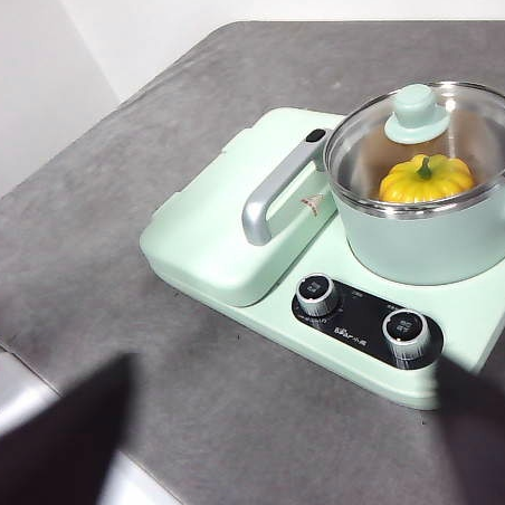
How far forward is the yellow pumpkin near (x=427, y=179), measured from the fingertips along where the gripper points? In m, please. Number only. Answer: 0.315
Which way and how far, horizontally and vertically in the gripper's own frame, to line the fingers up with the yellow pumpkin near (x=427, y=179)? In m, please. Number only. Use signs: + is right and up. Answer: +0.125, -0.032
